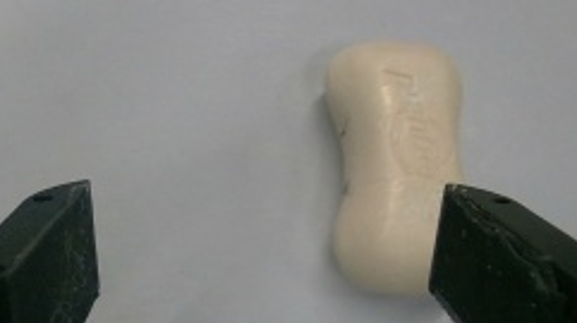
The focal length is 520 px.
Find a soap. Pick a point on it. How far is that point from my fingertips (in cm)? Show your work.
Where the fingertips would meet: at (255, 207), depth ≈ 10.8 cm
Soap: at (393, 159), depth ≈ 17.0 cm
Ahead = object depth - fingertip depth = 17.0 - 10.8 = 6.2 cm
Right of the fingertips ≈ 4.8 cm
Down from the fingertips ≈ -1.9 cm
Total distance = √(ahead² + right² + down²) = √(6.2² + 4.8² + (-1.9)²) = 8.1 cm
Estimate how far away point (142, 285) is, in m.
0.180
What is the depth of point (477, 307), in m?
0.092
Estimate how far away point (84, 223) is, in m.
0.102
